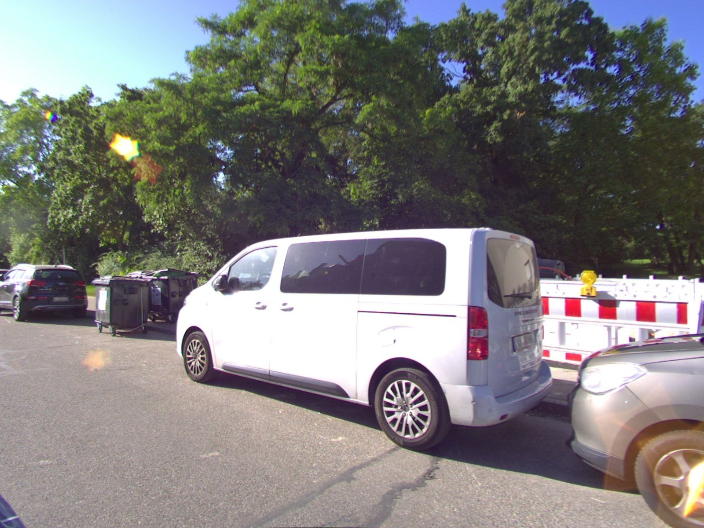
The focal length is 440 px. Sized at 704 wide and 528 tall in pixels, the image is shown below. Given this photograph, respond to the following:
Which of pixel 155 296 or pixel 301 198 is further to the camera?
pixel 301 198

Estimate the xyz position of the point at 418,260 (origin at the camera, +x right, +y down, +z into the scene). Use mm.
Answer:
(574, -33, 3878)

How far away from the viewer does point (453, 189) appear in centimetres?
1939

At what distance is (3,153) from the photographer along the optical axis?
27491 mm

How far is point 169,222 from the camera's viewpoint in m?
15.2

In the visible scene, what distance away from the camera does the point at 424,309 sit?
3.70m

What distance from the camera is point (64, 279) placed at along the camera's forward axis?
41.0 feet

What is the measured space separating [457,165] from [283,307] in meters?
15.4

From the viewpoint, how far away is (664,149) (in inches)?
997

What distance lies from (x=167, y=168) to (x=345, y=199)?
541 centimetres

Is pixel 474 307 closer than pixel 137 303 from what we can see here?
Yes

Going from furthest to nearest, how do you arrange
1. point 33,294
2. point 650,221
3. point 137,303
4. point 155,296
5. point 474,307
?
point 650,221 → point 33,294 → point 155,296 → point 137,303 → point 474,307

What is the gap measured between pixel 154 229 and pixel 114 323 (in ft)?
31.5

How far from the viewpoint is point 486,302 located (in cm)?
351

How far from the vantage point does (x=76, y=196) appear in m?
18.5

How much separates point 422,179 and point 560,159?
10.6m

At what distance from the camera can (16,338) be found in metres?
8.95

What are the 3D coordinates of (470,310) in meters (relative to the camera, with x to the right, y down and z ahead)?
(0.92, 0.36, 3.50)

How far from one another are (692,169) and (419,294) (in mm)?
28246

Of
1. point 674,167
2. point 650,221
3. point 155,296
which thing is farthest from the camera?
point 674,167

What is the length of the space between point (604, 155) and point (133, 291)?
2209 cm

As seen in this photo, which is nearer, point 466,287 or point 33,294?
point 466,287

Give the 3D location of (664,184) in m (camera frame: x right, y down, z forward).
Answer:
(15.04, -3.76, 22.30)
